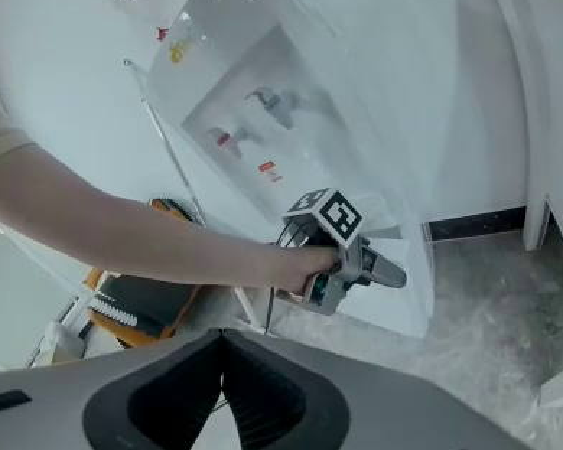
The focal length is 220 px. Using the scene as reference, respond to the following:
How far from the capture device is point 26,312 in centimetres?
159.7

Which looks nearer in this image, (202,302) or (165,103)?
(165,103)

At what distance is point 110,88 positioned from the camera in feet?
2.05

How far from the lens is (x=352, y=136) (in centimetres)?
29.7

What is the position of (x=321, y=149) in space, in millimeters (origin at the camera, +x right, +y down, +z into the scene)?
(65, -117, 340)

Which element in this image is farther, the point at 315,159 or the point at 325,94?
the point at 315,159

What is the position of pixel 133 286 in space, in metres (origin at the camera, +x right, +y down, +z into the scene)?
(-0.623, 0.274, 0.776)

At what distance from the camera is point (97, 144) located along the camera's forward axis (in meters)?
0.95

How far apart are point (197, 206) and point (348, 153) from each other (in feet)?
1.75

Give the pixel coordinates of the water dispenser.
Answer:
(253,114)

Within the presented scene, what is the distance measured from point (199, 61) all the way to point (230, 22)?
72mm

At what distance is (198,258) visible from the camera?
22.9 centimetres

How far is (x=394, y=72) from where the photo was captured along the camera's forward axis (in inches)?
11.53

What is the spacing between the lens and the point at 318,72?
0.24 metres

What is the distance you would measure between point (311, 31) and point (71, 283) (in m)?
3.56

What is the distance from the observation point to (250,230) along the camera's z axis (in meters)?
1.08

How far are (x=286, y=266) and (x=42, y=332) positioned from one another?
155.78 inches

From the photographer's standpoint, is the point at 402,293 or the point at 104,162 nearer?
the point at 402,293
